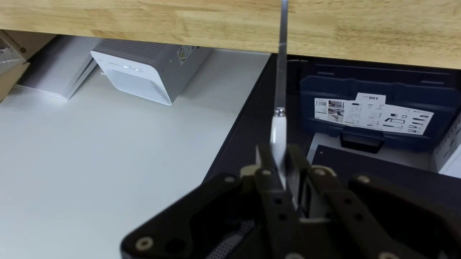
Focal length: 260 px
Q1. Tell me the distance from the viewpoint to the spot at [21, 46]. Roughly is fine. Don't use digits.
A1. one hundred fifty-nine centimetres

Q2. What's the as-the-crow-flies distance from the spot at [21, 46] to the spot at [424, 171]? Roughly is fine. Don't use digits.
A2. two hundred nine centimetres

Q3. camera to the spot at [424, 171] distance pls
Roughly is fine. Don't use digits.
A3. seventy-three centimetres

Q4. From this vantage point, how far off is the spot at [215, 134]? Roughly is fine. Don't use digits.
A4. one hundred twelve centimetres

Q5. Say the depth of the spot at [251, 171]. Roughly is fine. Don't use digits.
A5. fourteen centimetres

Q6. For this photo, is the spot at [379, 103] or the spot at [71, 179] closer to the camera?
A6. the spot at [379, 103]

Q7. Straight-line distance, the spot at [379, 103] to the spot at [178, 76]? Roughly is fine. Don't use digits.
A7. seventy-nine centimetres

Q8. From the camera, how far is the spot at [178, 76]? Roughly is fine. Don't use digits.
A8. one hundred sixteen centimetres

